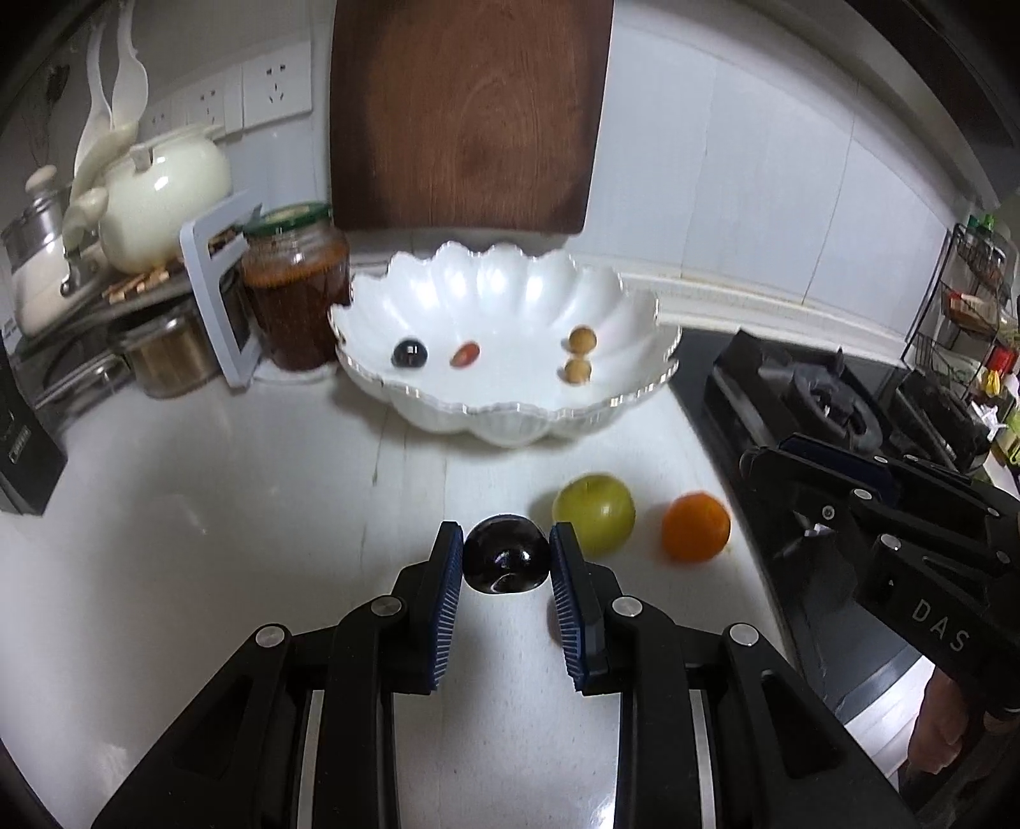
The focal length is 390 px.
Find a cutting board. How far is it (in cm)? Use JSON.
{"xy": [465, 110], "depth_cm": 27.8}
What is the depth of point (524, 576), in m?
0.117
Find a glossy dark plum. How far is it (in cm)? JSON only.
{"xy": [504, 551], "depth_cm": 11.6}
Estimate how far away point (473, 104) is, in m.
0.273
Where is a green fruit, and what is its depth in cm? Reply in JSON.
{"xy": [597, 505], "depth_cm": 20.0}
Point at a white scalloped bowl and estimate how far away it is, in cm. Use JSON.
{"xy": [518, 306], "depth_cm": 41.0}
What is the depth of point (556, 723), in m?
0.154
